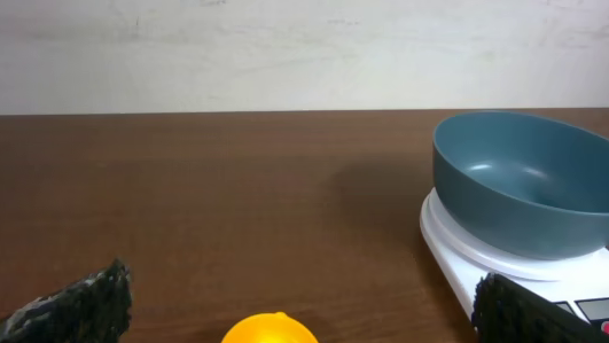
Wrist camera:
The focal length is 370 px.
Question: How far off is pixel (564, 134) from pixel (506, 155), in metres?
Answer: 0.055

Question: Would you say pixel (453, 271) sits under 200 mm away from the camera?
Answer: no

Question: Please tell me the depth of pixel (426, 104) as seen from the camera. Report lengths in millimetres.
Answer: 652

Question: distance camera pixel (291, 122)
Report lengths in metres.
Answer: 0.589

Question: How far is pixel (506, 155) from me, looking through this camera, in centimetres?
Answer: 38.6

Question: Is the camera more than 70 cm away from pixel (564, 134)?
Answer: no

